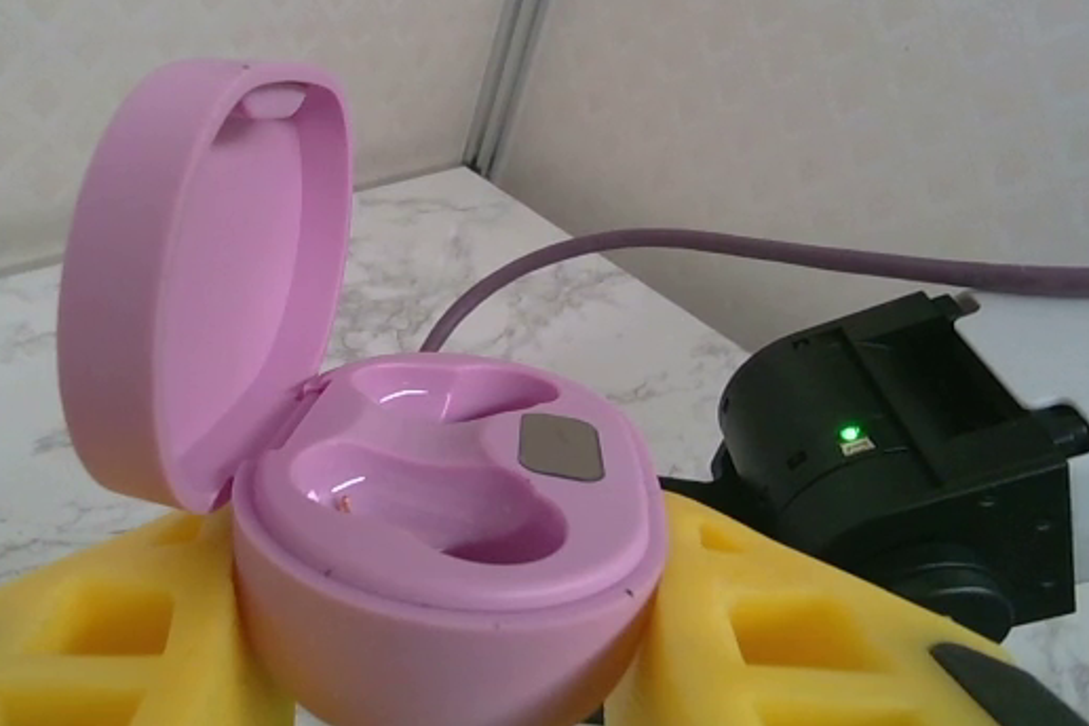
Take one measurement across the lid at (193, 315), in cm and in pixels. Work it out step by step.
Real size ≈ 3.8 cm
Edge pixels: (156, 501), (244, 64)
Size in the image = √((244 - 156)² + (501 - 64)²) = 446 px
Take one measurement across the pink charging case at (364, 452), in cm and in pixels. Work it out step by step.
Real size ≈ 5.9 cm
Edge pixels: (100, 146), (588, 712)
Size in the image = √((588 - 100)² + (712 - 146)²) = 747 px
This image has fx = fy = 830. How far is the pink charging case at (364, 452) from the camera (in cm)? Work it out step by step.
Distance = focal length · real size / size in the image = 830 · 5.9 / 747 = 6.6 cm
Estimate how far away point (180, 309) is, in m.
0.081
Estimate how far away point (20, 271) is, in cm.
62.5
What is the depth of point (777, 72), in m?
0.739
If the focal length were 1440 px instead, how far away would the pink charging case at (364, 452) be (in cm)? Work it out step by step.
Distance = focal length · real size / size in the image = 1440 · 5.9 / 747 = 11.4 cm
